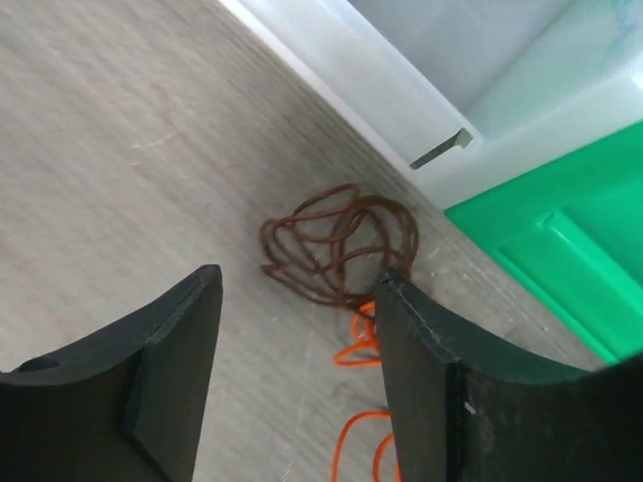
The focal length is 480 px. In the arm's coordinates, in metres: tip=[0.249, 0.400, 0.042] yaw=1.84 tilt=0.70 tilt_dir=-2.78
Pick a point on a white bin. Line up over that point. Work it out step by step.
White bin: at (339, 69)
Where the gripper would land: (301, 256)
Offset right in the image ≈ 0.013 m
Offset up in the image ≈ 0.060 m
Image right, in the arm's axes = (cos(yaw), sin(yaw)) = (cos(1.84), sin(1.84)) = (-0.266, 0.964)
Image up, in the arm's axes = (-sin(yaw), cos(yaw)) = (-0.964, -0.266)
Move = offset right · image right + offset up · image up = 0.013 · (-0.266, 0.964) + 0.060 · (-0.964, -0.266) = (-0.061, -0.003) m
Goal = tip + move = (0.249, 0.400) + (-0.061, -0.003) = (0.188, 0.397) m
Length of the move = √((-0.061)² + (-0.003)²) = 0.061 m
Lined up to begin with (within 0.02 m)? 0.061 ≥ 0.02, so no
